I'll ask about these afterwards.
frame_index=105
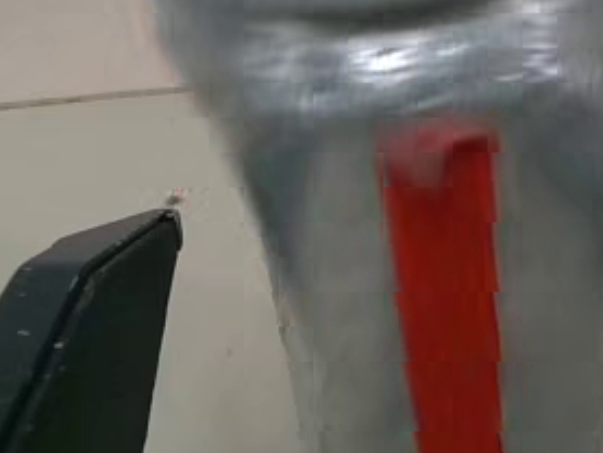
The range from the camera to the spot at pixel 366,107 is 7.5 cm.
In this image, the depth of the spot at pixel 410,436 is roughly 10.6 cm.
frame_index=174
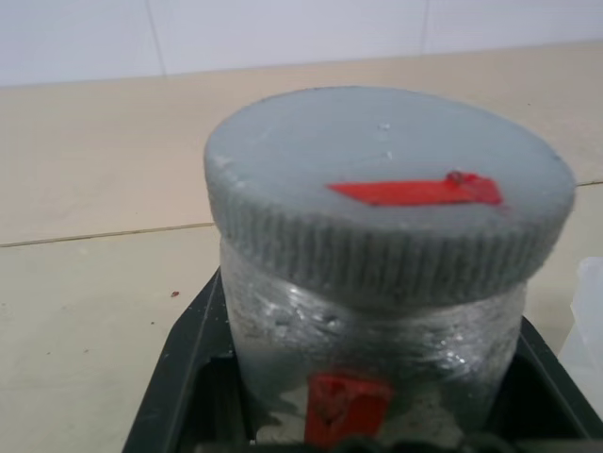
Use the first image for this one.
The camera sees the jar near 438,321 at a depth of 8.8 cm.
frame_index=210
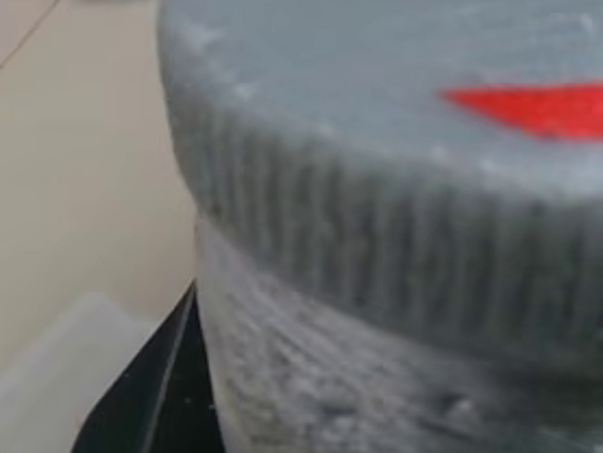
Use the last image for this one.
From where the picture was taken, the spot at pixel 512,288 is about 4.8 cm away.
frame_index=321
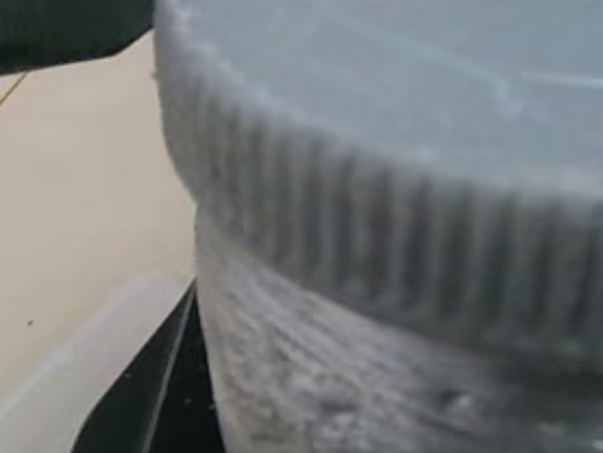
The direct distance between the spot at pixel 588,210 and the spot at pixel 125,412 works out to 4.0 cm.
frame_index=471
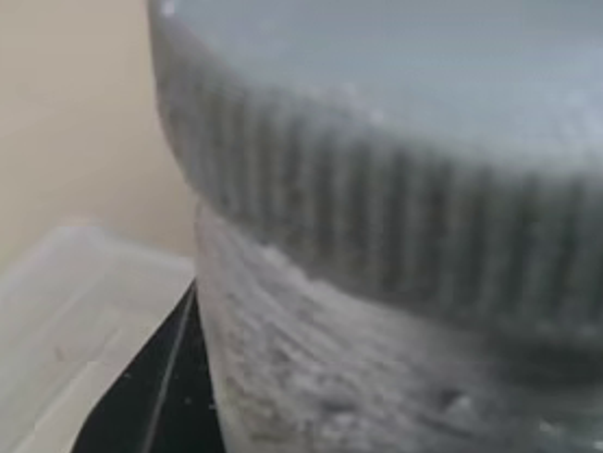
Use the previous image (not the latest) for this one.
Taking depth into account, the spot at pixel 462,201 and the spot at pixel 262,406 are 2.0 cm apart.
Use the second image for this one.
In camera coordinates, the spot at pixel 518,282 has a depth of 5.2 cm.
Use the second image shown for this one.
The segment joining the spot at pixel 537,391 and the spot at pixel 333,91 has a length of 6.3 cm.
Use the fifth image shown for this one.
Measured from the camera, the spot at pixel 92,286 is 27.0 cm away.
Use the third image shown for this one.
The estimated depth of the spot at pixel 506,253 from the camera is 4.7 cm.
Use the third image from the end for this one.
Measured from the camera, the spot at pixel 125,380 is 7.3 cm away.
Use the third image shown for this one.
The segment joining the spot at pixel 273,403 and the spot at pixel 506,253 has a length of 1.9 cm.
